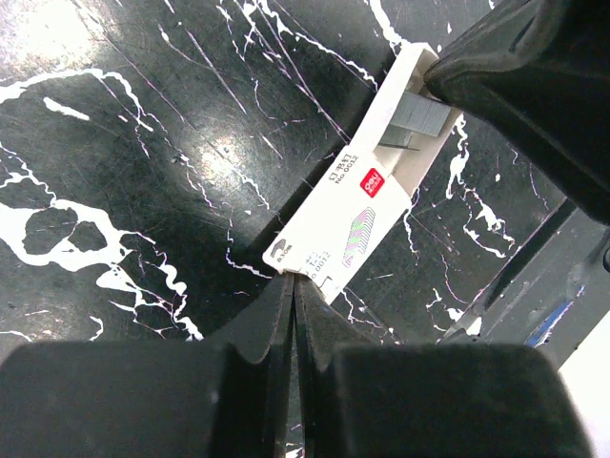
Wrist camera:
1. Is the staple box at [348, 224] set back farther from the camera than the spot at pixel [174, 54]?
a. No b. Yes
b. Yes
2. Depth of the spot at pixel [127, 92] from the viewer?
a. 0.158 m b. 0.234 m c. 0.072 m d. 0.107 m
d. 0.107 m
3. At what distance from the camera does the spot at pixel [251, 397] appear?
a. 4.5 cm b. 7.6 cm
a. 4.5 cm
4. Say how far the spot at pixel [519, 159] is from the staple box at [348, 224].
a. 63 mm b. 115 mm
b. 115 mm
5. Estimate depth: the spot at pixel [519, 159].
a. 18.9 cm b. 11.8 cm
a. 18.9 cm
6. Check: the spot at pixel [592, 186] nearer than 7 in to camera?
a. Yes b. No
a. Yes
